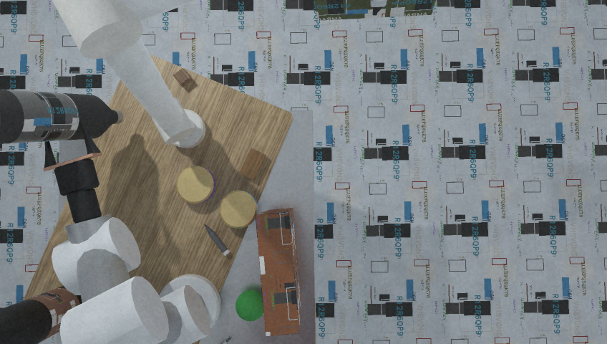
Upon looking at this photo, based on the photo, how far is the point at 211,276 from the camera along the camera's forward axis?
3.521ft

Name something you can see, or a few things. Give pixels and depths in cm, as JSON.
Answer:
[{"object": "ball", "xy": [250, 305], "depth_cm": 100.7}]

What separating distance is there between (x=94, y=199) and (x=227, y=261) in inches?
13.10

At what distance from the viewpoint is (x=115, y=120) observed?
99.7cm

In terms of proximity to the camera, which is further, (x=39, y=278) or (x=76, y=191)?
(x=39, y=278)

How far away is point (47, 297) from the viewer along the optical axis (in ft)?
3.111

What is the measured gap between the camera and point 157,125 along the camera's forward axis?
3.092 feet

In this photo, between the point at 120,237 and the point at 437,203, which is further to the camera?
the point at 437,203

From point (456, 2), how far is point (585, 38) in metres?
0.505

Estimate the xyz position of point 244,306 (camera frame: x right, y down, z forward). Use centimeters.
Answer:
(-12.7, 28.8, 100.8)

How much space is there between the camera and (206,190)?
104.8cm

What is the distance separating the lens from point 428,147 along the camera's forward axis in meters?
1.748

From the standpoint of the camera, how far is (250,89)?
1.759 meters

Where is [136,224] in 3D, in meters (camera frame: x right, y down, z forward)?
(-0.384, 0.121, 1.079)

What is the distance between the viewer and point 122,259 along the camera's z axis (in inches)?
33.06

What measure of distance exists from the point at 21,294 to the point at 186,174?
3.654ft

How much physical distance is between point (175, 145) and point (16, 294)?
3.708ft
